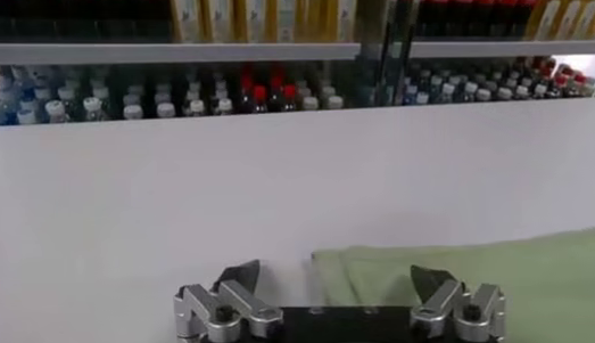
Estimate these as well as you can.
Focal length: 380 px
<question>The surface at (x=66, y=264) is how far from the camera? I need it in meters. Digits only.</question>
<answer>0.215</answer>
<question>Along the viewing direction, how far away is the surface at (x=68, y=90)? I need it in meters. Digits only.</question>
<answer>0.874</answer>
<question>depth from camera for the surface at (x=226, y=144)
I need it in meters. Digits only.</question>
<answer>0.328</answer>
